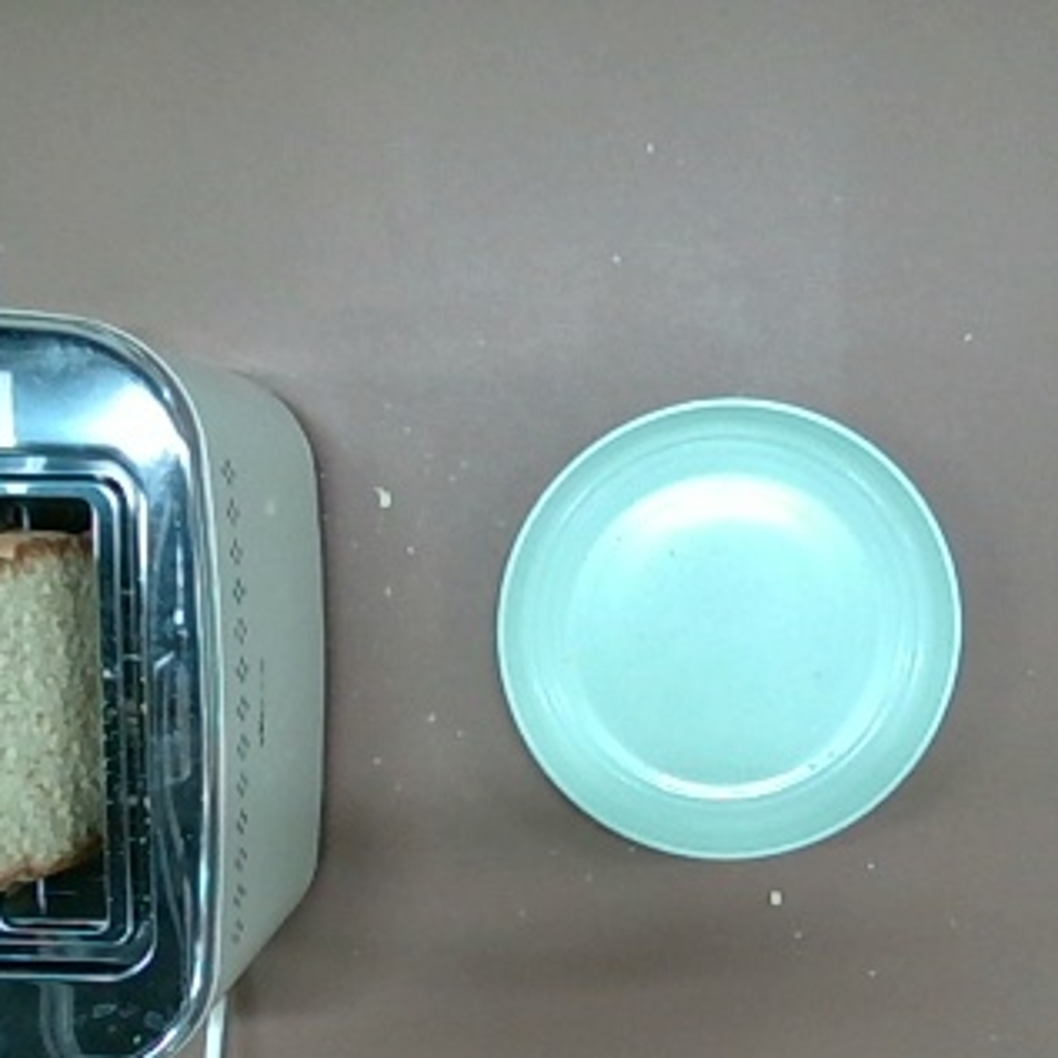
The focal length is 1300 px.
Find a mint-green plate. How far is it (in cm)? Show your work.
Pixel: (725, 592)
Edge pixels: (498, 629), (959, 629)
Span in pixels = 959 − 498 = 461 px
Actual span ≈ 19.8 cm
Distance = focal length × actual span ÷ span in pixels = 1300 × 19.8 ÷ 461 = 55.8 cm
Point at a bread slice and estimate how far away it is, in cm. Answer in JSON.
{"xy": [1, 779], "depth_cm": 38.3}
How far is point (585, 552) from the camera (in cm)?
56.6
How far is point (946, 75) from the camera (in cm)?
54.4
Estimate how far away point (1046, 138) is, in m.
0.547
